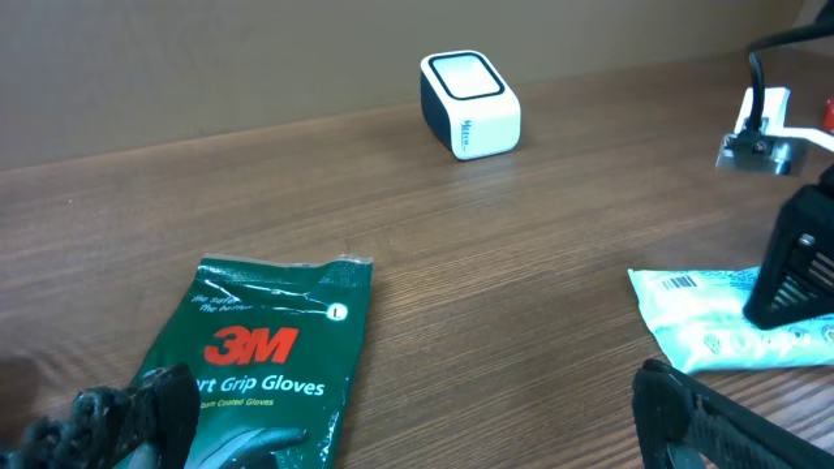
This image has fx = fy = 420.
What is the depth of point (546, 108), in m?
0.602
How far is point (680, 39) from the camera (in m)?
0.746
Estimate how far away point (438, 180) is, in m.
0.453
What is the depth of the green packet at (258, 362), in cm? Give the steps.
Actual size ≈ 13.7 cm
Opposite edges: (143, 362), (357, 362)
Apparent size = 357 - 143 = 214 px
Depth = focal length · actual size / apparent size = 420 · 13.7 / 214 = 26.9 cm
